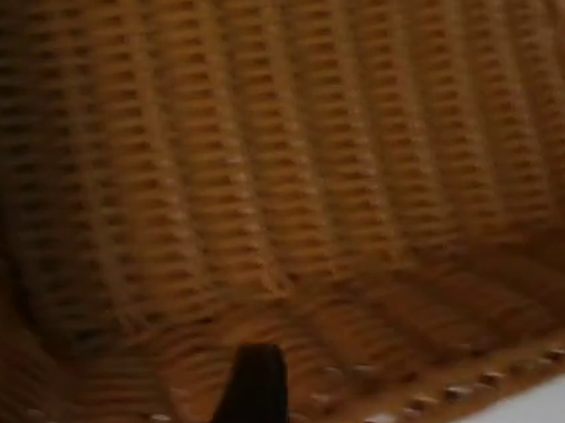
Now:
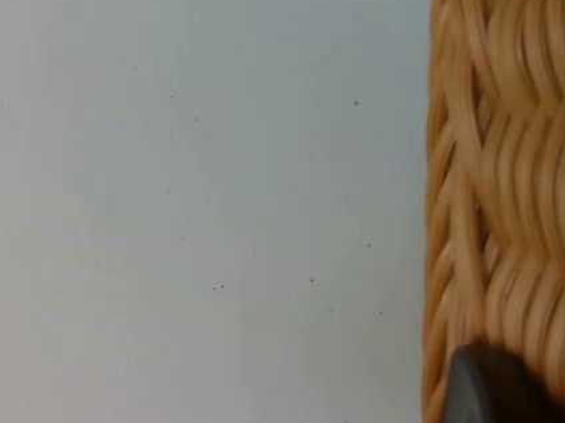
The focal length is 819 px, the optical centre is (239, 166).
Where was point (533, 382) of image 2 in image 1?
on the gripper
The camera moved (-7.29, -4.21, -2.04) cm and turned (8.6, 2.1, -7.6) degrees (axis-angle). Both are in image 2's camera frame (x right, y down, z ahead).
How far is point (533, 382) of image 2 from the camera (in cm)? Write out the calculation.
In image 1: it moves with the camera, so can't triangulate
Depth ≈ 10.2 cm
